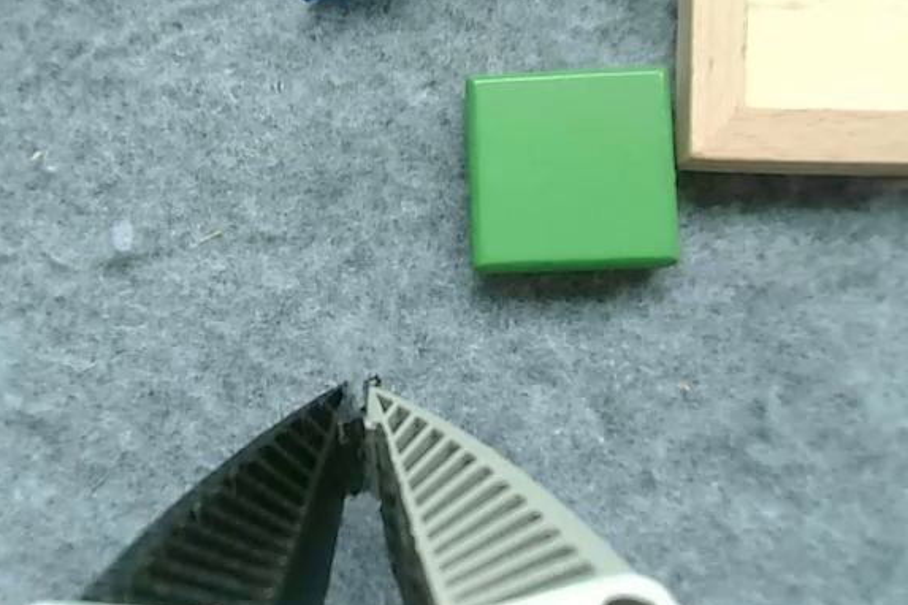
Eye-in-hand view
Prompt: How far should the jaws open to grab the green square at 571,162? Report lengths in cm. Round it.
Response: 3 cm

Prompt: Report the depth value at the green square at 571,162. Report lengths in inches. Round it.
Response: It's roughly 5 in from the lens.

